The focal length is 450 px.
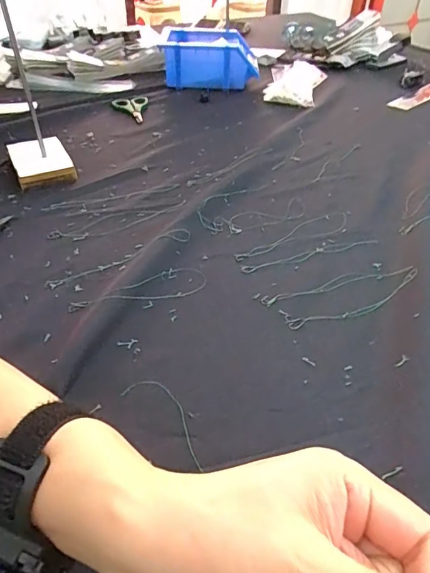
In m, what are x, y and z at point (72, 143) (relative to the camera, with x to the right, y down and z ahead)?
(-0.211, -0.211, 0.660)

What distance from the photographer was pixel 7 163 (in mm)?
600

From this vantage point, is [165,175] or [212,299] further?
[165,175]

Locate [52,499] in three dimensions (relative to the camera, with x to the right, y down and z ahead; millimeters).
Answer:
(-69, 90, 189)

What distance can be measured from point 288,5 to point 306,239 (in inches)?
83.52

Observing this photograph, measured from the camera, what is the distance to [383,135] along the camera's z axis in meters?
0.707

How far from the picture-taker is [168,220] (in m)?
0.501

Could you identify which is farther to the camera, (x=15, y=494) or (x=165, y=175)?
(x=165, y=175)

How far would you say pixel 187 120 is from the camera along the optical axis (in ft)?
2.358

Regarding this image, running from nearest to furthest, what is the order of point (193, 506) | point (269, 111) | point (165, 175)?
point (193, 506) < point (165, 175) < point (269, 111)

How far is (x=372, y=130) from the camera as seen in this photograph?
28.17 inches

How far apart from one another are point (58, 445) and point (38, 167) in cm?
46.1

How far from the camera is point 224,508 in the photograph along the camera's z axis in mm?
164

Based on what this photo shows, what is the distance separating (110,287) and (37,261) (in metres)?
0.096

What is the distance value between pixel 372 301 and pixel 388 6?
2.458 m

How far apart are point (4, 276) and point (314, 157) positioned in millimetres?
441

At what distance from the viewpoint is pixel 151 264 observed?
17.06 inches

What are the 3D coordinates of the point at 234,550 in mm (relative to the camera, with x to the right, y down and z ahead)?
(7, 91, 154)

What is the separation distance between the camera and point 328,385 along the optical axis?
34.8 centimetres

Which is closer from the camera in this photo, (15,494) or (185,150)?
(15,494)

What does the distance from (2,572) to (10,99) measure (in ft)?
2.502

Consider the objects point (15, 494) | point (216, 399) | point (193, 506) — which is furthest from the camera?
point (216, 399)

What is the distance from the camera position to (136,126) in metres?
0.703
